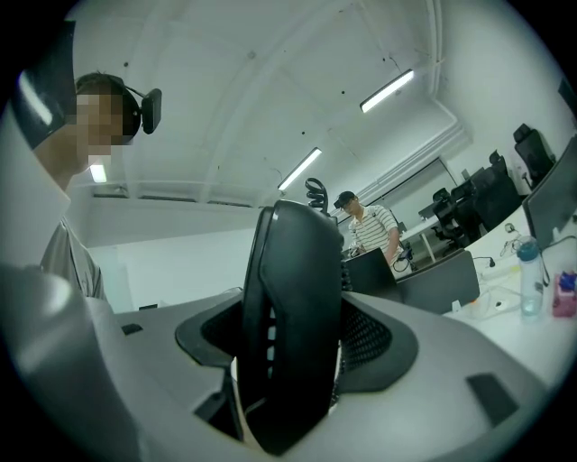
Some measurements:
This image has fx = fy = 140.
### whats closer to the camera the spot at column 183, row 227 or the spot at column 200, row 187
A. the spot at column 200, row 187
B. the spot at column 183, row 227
B

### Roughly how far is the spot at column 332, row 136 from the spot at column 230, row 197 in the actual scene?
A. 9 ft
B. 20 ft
A

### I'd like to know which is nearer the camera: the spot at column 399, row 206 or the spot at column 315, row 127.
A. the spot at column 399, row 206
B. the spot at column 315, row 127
B

